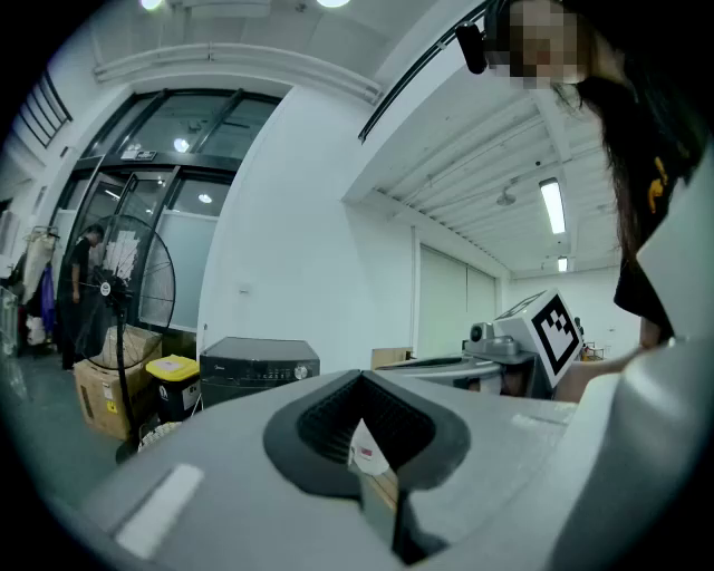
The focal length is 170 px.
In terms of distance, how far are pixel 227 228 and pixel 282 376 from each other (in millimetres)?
1370

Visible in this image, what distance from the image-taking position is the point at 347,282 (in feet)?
5.672

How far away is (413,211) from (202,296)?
2611 mm

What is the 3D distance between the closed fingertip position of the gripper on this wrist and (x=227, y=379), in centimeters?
84.9

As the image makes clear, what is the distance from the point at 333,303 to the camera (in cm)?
163.7

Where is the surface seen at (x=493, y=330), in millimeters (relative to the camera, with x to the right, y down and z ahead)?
(128, 41, 134)

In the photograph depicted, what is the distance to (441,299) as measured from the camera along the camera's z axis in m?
2.668

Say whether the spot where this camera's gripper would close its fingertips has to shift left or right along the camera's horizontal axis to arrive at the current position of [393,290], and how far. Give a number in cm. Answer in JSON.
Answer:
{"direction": "right", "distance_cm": 40.0}

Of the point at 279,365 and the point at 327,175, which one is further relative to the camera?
the point at 327,175

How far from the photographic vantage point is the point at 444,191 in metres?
1.750

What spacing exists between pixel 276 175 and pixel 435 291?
2709mm

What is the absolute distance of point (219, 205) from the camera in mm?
1508

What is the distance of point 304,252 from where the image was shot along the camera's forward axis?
154.7 centimetres

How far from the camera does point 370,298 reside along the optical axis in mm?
1846

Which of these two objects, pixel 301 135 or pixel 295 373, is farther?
pixel 301 135

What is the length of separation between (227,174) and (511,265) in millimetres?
6126

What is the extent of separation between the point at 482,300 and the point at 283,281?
13.577 ft

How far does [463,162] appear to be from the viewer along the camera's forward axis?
126.1 cm

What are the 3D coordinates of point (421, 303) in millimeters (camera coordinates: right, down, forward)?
(918, 233, 2422)

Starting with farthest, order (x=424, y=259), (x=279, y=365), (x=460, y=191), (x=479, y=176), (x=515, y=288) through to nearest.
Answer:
1. (x=515, y=288)
2. (x=424, y=259)
3. (x=460, y=191)
4. (x=479, y=176)
5. (x=279, y=365)

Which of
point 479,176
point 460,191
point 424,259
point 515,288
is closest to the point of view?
point 479,176

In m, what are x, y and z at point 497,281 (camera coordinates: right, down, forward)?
(3.841, -0.190, 3.942)

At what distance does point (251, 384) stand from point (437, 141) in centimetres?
216.5

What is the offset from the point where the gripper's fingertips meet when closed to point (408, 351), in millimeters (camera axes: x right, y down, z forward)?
(585, 715, 1804)

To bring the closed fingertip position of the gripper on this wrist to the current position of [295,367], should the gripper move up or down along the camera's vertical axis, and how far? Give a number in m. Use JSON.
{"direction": "down", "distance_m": 0.327}

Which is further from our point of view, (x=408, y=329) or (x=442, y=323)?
(x=442, y=323)

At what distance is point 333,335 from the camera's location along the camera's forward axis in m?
1.605
